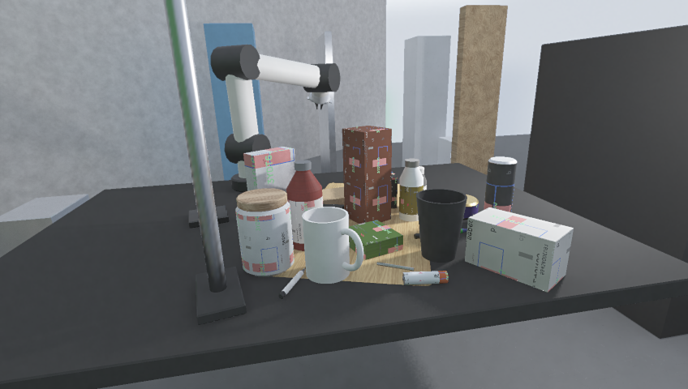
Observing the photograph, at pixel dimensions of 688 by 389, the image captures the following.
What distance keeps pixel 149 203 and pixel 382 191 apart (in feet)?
2.036

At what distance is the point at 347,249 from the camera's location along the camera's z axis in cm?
56.4

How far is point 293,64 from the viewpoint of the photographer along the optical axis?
3.480 ft

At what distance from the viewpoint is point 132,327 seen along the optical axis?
1.546 feet

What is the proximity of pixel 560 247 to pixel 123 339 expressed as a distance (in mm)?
586

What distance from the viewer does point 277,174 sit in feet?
2.191

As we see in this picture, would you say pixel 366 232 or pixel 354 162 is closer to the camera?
pixel 366 232

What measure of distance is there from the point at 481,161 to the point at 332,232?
1954 millimetres

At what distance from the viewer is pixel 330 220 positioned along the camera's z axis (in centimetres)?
59.8

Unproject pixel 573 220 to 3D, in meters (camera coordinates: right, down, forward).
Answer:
(0.478, 0.055, 0.763)

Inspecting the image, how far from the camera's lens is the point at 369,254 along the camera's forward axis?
0.626m

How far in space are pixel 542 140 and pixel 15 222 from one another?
2430 mm

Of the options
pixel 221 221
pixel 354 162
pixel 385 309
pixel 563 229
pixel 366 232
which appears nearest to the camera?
pixel 385 309

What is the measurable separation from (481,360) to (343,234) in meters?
0.980

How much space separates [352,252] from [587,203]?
1375mm

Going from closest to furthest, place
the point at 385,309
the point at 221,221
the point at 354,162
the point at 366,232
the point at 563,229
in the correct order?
the point at 385,309, the point at 563,229, the point at 366,232, the point at 354,162, the point at 221,221

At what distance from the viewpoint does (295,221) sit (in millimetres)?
652

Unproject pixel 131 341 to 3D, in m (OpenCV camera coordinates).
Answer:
(-0.258, 0.179, 0.446)

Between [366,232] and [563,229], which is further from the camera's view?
[366,232]

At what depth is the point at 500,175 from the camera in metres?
0.717

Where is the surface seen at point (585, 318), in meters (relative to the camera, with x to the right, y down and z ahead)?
(0.943, 0.487, 1.431)

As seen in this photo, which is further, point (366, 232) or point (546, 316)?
point (366, 232)

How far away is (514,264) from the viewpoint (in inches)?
21.46
